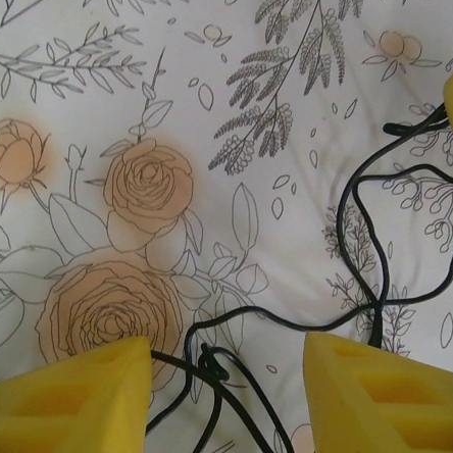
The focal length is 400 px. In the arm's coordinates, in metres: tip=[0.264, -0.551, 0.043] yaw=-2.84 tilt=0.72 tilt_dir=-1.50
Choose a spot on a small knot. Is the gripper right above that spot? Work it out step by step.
Small knot: pixel (213, 364)
Going straight down, the gripper lands at: (212, 346)
Gap right in the picture ≈ 0.001 m
Gap up in the picture ≈ -0.004 m
Picture right, in the arm's axes = (cos(yaw), sin(yaw)) = (cos(-2.84), sin(-2.84)) = (-0.955, -0.297)
Picture up, in the arm's axes = (-sin(yaw), cos(yaw)) = (0.297, -0.955)
Move = gap right × picture right + gap up × picture up = 0.001 × (-0.955, -0.297) + (-0.004) × (0.297, -0.955) = (-0.002, 0.004) m
Target = tip + move = (0.264, -0.551) + (-0.002, 0.004) = (0.262, -0.547) m
Distance to move = √((-0.002)² + 0.004²) = 0.004 m
Lined up (within 0.02 m)? 0.004 < 0.02, so yes
